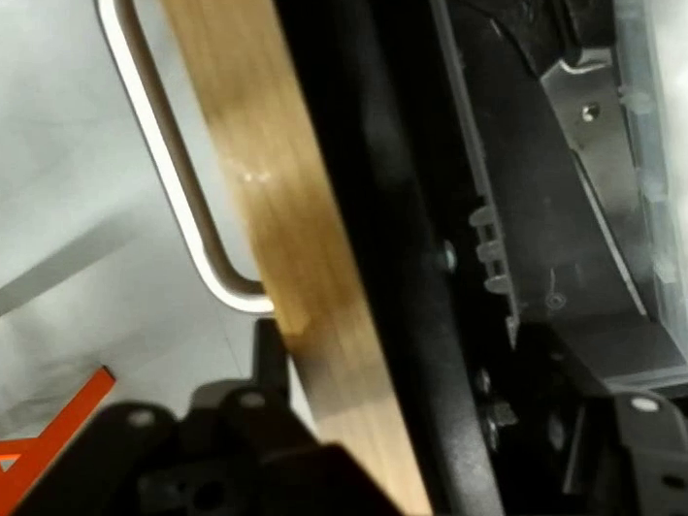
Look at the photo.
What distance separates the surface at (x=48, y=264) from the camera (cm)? 107.3 cm
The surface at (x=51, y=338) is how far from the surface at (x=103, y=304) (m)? 0.119 m
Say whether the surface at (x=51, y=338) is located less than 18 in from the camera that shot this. no
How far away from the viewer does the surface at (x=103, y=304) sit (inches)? 42.8 in
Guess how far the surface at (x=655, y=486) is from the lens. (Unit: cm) 10.0 cm
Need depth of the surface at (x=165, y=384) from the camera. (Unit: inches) 44.2 in
